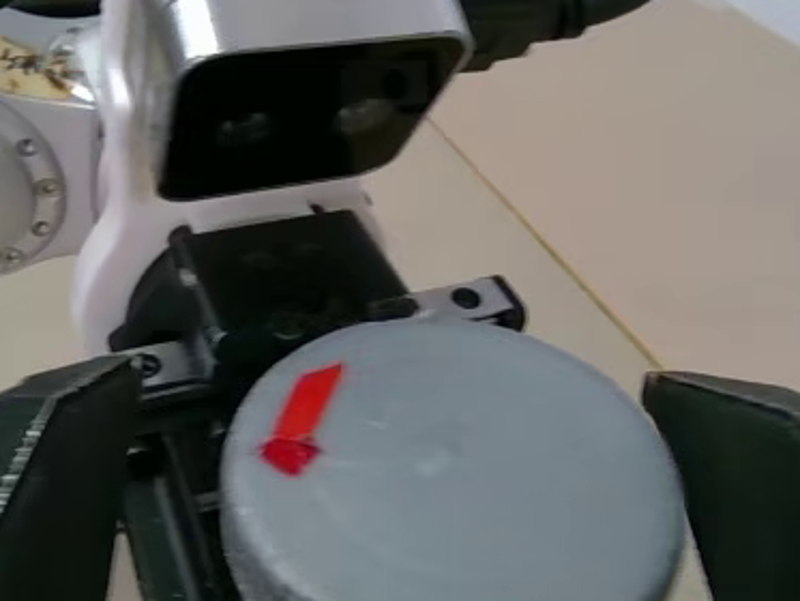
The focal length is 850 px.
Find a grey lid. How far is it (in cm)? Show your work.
Position in the image: (449, 505)
Edge pixels: (224, 520), (683, 520)
Size in pixels = 683 − 224 = 459 px
Physical size ≈ 4.6 cm
Distance from the camera = focal length × physical size / size in pixels = 850 × 4.6 / 459 = 8.5 cm
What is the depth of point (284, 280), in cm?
14.1
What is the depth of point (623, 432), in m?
0.092
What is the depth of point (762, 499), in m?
0.078
